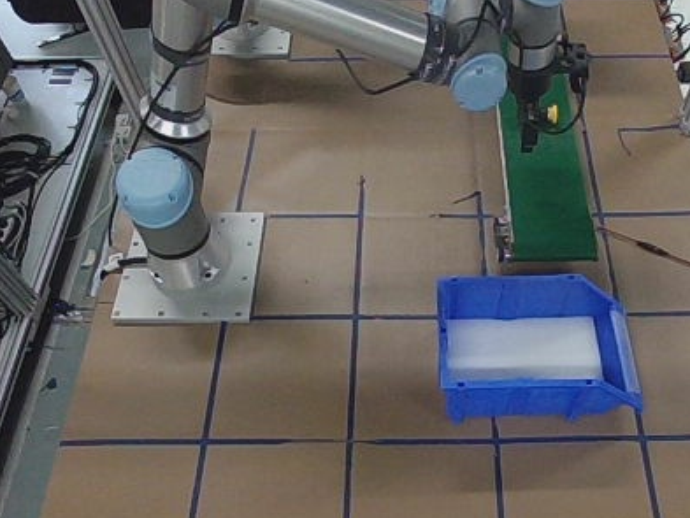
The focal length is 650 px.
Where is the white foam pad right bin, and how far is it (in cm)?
(480, 348), 111.4 cm
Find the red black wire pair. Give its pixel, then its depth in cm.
(655, 251), 124.4 cm
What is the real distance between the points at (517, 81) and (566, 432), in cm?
57.7
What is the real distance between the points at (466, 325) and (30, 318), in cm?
151.4
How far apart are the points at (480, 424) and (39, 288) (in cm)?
162.3
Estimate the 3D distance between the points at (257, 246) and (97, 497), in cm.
52.8
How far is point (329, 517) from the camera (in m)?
1.002
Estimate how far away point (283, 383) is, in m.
1.118
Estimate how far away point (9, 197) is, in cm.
217.3
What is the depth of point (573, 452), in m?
1.051
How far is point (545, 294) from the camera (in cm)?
107.9
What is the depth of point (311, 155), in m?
1.385
